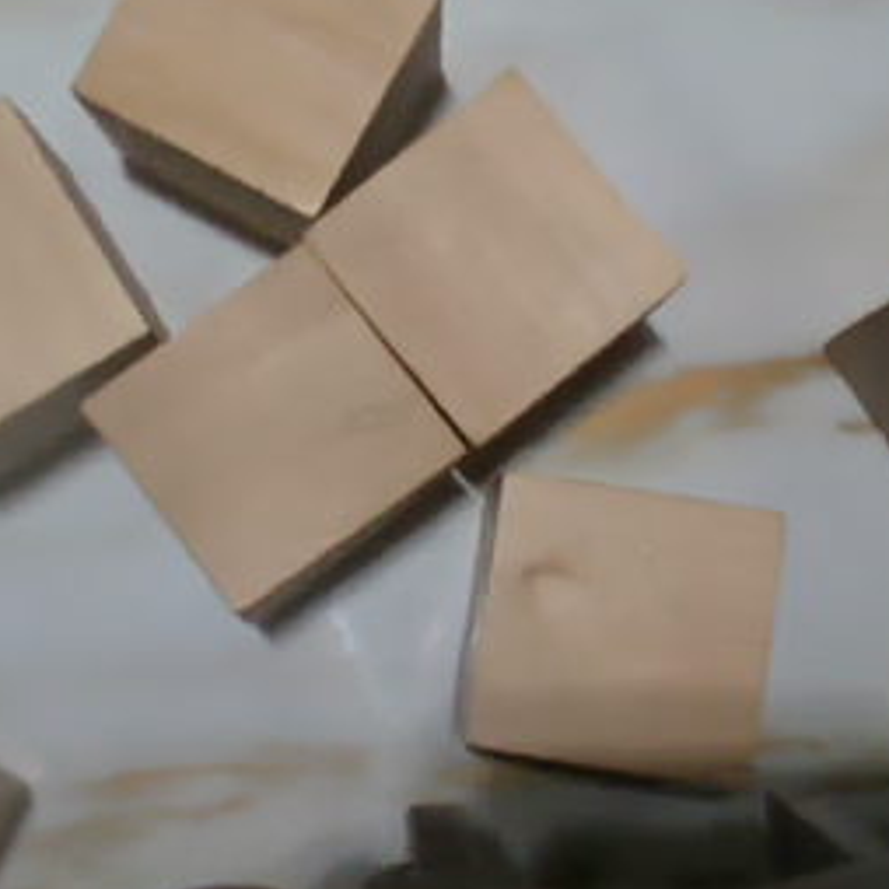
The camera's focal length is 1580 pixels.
will need to grip one of the loose blocks, how wide is it
Report lengths in inches. Just the number.
1.9
